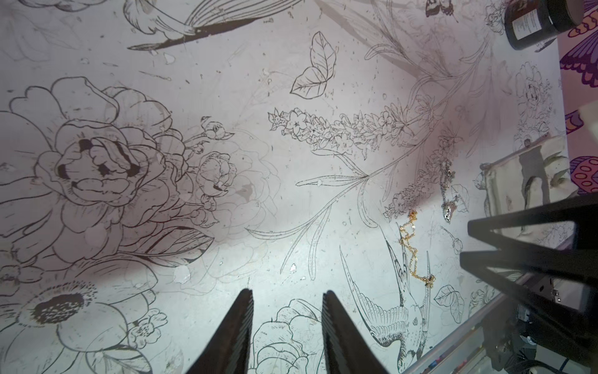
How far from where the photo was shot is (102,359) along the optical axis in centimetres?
13.4

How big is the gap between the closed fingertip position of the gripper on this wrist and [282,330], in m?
0.110

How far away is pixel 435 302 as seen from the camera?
0.849ft

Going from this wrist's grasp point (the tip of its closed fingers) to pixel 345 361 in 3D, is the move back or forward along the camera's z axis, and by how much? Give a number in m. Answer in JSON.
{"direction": "back", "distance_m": 0.031}

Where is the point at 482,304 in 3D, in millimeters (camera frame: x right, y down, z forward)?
(276, 161, 298)

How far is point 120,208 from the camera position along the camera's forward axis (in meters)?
0.138

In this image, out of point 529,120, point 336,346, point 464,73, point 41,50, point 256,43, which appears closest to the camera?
point 336,346

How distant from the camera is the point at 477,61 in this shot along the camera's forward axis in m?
0.299

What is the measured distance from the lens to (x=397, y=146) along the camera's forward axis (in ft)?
0.776

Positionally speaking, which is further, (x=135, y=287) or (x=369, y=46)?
(x=369, y=46)

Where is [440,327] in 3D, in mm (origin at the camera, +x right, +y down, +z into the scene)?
(191, 169, 262)

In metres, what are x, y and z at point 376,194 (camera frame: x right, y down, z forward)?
(0.093, 0.011, 0.223)

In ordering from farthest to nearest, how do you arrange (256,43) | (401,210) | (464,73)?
(464,73), (401,210), (256,43)

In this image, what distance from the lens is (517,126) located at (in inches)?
13.47

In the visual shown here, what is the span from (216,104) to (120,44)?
0.066 meters

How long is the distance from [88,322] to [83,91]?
0.445ft

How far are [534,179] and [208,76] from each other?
497 mm

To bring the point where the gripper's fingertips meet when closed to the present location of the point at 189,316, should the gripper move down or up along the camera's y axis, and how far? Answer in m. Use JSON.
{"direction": "down", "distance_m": 0.041}

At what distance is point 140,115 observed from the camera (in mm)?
142

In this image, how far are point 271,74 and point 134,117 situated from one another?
10.7cm

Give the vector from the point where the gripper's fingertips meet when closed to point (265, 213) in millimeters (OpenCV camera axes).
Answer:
(-20, -27, 80)

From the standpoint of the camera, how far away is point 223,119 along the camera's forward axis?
0.163m

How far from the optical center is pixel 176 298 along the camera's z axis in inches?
5.91

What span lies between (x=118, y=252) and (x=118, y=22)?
141 mm

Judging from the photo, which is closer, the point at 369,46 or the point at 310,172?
the point at 310,172

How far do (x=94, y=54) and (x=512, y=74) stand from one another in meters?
0.531
